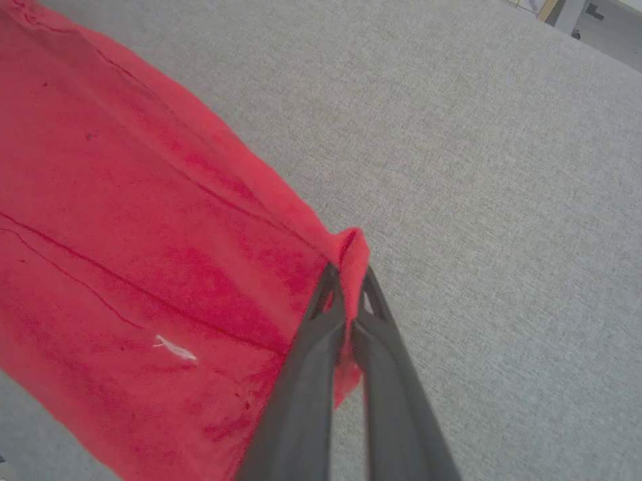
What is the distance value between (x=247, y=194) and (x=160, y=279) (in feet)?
0.23

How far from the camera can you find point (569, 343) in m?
0.18

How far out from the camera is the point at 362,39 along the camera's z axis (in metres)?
0.25

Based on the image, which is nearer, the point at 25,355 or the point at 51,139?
the point at 25,355

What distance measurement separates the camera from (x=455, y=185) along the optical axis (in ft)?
0.68

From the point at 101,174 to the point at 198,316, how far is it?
4.48 inches

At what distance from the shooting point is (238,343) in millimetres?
178

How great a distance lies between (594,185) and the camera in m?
0.21

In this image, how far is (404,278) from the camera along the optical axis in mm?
189

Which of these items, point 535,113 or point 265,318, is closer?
point 265,318

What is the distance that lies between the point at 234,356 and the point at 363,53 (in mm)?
226

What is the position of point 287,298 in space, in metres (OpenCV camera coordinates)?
(-0.018, 0.032, 0.180)

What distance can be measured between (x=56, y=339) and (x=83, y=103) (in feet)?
0.51

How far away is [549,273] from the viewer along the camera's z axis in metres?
0.19

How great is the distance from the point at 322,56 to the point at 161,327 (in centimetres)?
21.1

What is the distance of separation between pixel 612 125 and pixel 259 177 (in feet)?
0.85

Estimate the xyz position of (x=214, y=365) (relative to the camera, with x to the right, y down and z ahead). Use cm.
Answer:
(-5.6, 6.6, 17.6)

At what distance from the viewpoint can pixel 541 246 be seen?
196 millimetres

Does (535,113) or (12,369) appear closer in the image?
(12,369)

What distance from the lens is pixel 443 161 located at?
0.698 feet

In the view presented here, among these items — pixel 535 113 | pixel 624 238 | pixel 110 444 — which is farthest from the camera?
pixel 535 113

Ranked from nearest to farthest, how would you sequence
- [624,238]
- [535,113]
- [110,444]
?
[110,444]
[624,238]
[535,113]

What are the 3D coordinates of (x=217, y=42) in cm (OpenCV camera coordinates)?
(-7.7, -14.6, 24.4)
